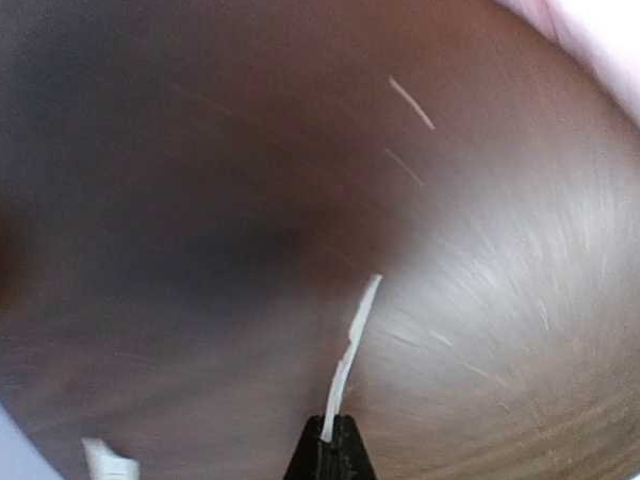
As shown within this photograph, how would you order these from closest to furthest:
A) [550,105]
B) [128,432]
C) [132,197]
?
[550,105] → [132,197] → [128,432]

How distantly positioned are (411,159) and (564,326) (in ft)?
0.332

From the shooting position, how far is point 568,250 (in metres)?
0.121

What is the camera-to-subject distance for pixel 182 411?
166 millimetres

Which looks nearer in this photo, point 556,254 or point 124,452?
point 556,254

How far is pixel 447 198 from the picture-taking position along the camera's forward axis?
12.2cm

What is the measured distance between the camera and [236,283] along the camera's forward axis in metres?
0.140

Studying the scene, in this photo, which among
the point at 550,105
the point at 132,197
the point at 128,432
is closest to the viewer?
the point at 550,105

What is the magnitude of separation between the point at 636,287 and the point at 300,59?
6.91 inches

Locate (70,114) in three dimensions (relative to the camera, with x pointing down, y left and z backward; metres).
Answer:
(-0.057, 0.113, -0.129)

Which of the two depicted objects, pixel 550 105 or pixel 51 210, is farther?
pixel 51 210

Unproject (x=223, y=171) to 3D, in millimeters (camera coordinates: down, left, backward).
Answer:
(-25, 36, -129)

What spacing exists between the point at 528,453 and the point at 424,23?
8.44 inches

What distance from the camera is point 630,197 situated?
0.111 m

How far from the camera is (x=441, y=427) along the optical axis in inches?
5.90

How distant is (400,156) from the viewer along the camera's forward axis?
0.394ft

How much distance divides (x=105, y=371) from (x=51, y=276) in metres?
0.061

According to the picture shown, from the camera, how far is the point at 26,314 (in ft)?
0.544

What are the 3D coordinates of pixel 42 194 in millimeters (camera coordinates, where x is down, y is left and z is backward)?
(-24, 139, -141)

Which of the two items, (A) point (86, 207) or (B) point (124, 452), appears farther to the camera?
(B) point (124, 452)

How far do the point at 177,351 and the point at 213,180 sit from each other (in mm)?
83

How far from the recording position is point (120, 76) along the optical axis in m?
0.122

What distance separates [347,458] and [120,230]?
5.07 inches
